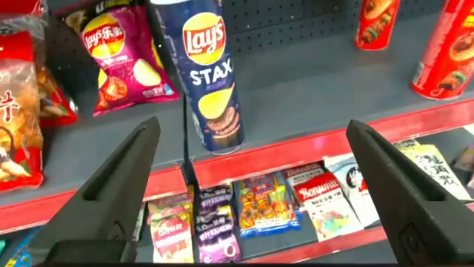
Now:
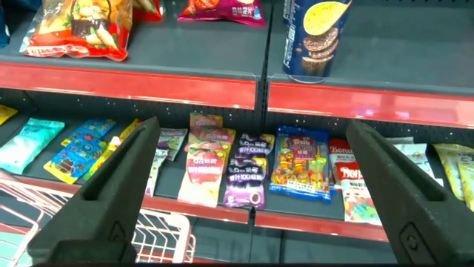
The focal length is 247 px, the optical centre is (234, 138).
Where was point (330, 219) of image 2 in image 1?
[305, 245]
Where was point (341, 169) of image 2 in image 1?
[300, 191]
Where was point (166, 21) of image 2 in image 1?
[82, 118]
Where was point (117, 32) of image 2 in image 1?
[26, 156]
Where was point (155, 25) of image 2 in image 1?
[72, 127]
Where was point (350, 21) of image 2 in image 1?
[255, 70]
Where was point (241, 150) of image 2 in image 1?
[203, 204]
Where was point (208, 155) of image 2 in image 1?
[172, 222]
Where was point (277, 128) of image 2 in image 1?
hidden
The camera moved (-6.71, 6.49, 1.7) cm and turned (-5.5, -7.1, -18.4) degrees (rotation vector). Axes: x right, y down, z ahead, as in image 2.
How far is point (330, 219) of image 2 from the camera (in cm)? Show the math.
In image 1: (305, 245)
Lens distortion: small
Corrected for the turn = (305, 245) rotated by (5.5, 7.1, 18.4) degrees = (301, 243)
Parallax in x = 301 − 330 = -29 px
Pixels from centre = 301 − 234 = 67 px
Depth = (focal length × move right − pixels from centre × move ahead) / parallax = (247 × (-6.71) − 67 × 1.7) / (-29) = (-1657.37 − 113.9) / (-29) = -1771.27 / (-29) = 61.1 cm
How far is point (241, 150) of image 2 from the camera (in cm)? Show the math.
In image 1: (203, 204)
Lens distortion: small
Corrected for the turn = (203, 204) rotated by (5.5, 7.1, 18.4) degrees = (219, 171)
Parallax in x = 219 − 241 = -22 px
Pixels from centre = 219 − 234 = -15 px
Depth = (focal length × move right − pixels from centre × move ahead) / parallax = (247 × (-6.71) − (-15) × 1.7) / (-22) = (-1657.37 − (-25.5)) / (-22) = -1631.87 / (-22) = 74.2 cm
